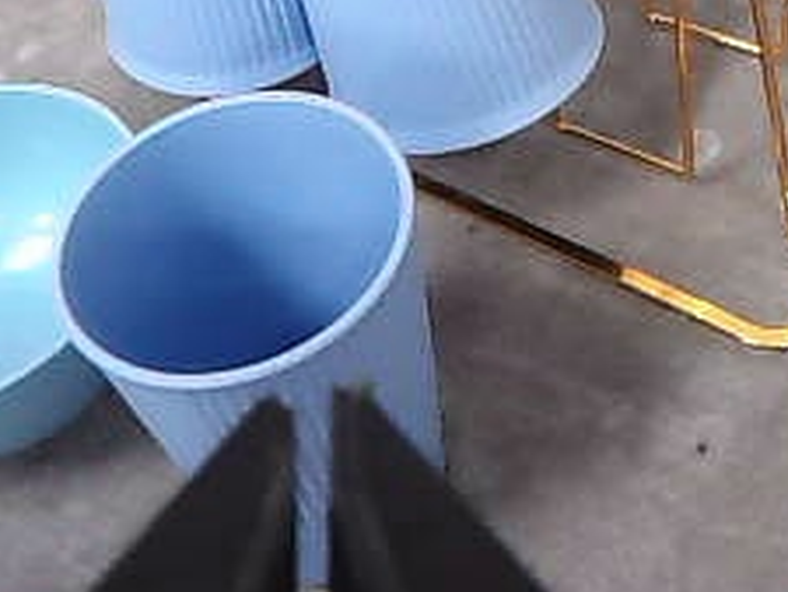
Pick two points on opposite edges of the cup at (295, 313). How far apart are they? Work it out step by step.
Real size ≈ 10.3 cm
Opposite edges: (130, 147), (439, 457)
Size in the image = √((439 - 130)² + (457 - 147)²) = 438 px
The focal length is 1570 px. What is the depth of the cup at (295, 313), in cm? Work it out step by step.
Depth = focal length × real size / size in the image = 1570 × 10.3 / 438 = 36.9 cm
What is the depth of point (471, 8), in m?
0.412
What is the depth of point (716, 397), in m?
0.406
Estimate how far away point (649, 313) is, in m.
0.430
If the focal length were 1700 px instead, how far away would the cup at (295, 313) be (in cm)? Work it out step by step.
Depth = focal length × real size / size in the image = 1700 × 10.3 / 438 = 40.0 cm
